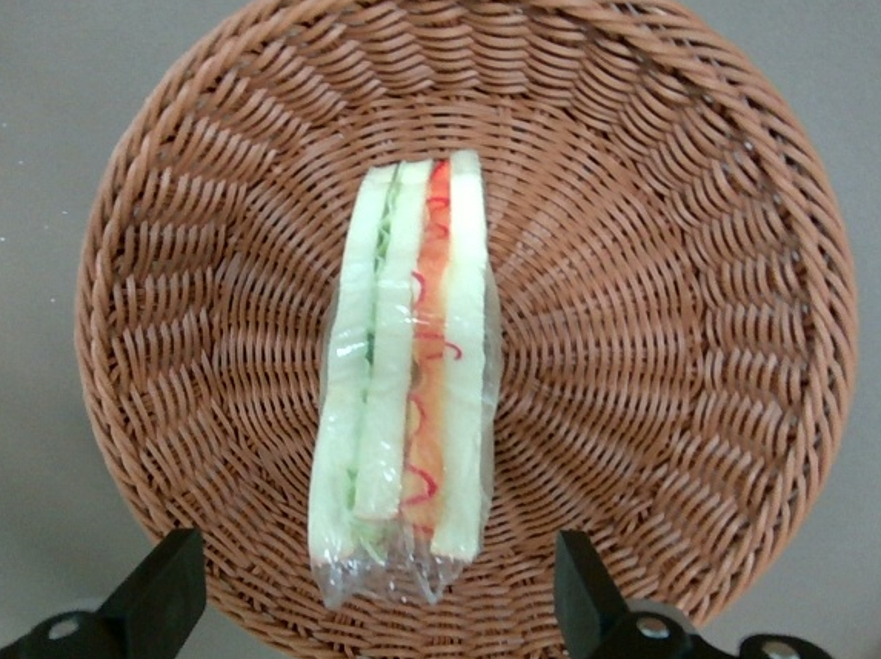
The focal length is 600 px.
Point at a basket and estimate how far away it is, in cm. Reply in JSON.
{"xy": [671, 266], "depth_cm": 24.8}
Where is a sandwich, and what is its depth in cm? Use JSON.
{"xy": [403, 381], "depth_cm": 17.6}
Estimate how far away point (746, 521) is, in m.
0.230
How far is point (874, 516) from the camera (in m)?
0.279
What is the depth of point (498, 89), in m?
0.236
